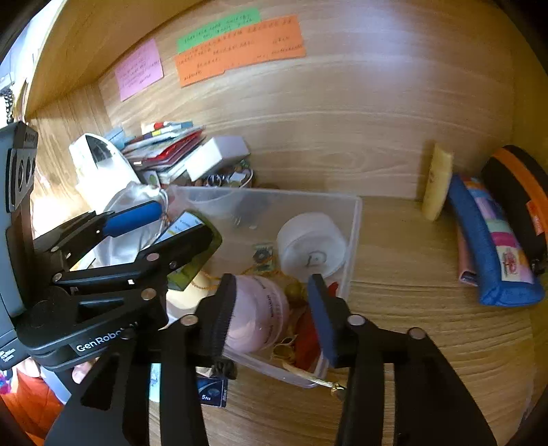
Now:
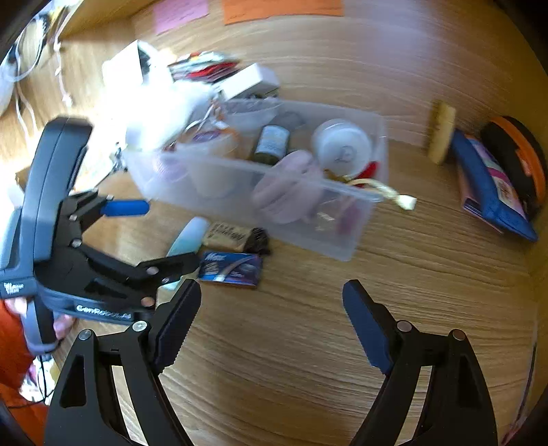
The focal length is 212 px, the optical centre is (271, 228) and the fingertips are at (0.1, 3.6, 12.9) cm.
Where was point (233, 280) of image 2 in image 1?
[202, 401]
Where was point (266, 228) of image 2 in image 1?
[230, 357]
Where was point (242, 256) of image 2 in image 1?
[209, 381]
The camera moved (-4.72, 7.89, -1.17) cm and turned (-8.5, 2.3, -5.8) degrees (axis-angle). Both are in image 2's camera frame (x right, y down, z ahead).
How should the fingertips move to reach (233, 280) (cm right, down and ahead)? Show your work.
In image 1: (202, 401)
Lens distortion: too large to triangulate
Depth: about 15.4 cm
Right of the camera: about -2.9 cm
Down from the camera: about 3.9 cm
Offset = (right, down, depth) - fingertips = (-2.9, 3.9, 15.4) - (0.1, 3.6, 12.9) = (-3.0, 0.3, 2.5) cm
Would the fingertips close on that exact spot? no
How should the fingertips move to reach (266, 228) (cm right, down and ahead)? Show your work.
In image 1: (230, 357)
Lens distortion: too large to triangulate
Depth: about 17.7 cm
Right of the camera = (x - centre x) * depth / focal length = (266 - 271) * 17.7 / 212 = -0.4 cm
Down from the camera = (y - centre y) * depth / focal length = (228 - 228) * 17.7 / 212 = 0.0 cm
Offset = (right, down, depth) - fingertips = (-0.4, 0.0, 17.7) - (0.1, 3.6, 12.9) = (-0.5, -3.6, 4.8) cm
Would the fingertips close on that exact spot? no
